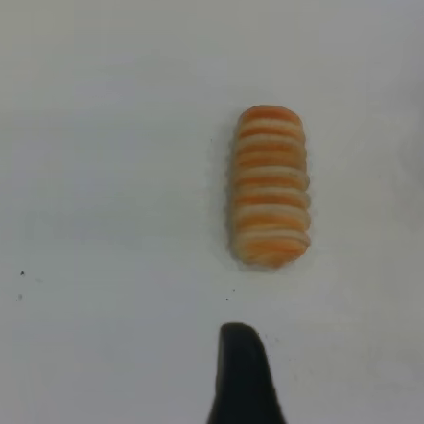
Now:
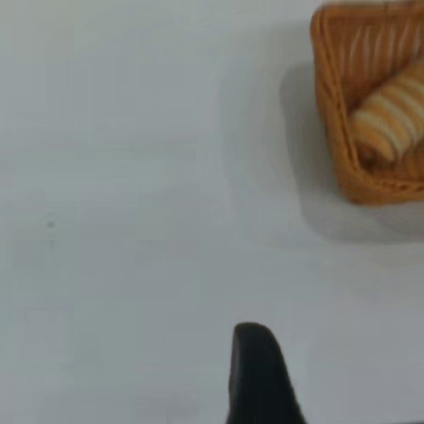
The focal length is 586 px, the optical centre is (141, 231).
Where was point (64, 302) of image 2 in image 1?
[25, 374]
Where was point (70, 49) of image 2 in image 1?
[71, 68]
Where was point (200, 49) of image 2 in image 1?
[219, 87]
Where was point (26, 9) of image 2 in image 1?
[26, 15]
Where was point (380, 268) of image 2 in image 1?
[401, 374]
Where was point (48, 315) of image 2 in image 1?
[3, 388]
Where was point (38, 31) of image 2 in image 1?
[37, 42]
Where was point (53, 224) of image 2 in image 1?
[24, 275]
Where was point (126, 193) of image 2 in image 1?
[114, 246]
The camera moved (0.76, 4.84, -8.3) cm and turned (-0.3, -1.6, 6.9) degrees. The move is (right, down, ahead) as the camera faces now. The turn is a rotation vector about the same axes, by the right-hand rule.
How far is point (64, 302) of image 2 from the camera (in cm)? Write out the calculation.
Same point in image 1: (25, 374)
Lens distortion: small
Corrected for the turn = (25, 374) rotated by (0.3, 1.6, -6.9) degrees = (60, 382)
Parallax in y = 382 - 302 = 80 px
Pixels from centre = 382 - 231 = 151 px
Depth = (focal length · move down - pixels from centre · move ahead) / parallax = (586 · 4.84 - 151 · (-8.3)) / 80 = (2836.24 - (-1253.3)) / 80 = 4089.54 / 80 = 51.1 cm
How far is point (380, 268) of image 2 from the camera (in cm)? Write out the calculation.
Same point in image 1: (401, 374)
Lens distortion: too large to triangulate
Estimated depth ≈ 52.9 cm
